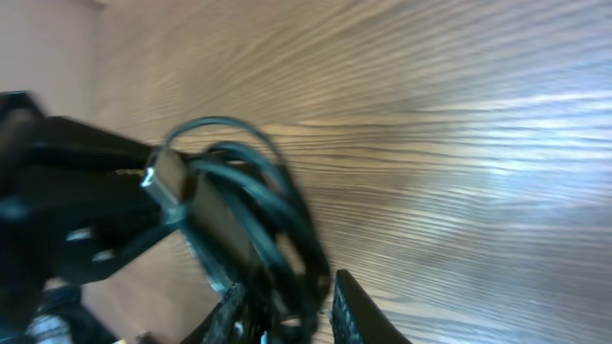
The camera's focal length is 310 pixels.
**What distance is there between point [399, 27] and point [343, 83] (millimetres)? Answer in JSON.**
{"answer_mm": 72}

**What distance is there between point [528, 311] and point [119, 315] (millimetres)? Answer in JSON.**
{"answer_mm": 756}

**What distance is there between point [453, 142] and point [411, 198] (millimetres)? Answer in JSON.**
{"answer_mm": 57}

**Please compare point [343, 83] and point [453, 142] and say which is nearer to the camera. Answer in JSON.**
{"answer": "point [453, 142]"}

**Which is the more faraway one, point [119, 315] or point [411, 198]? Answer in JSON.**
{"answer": "point [119, 315]"}

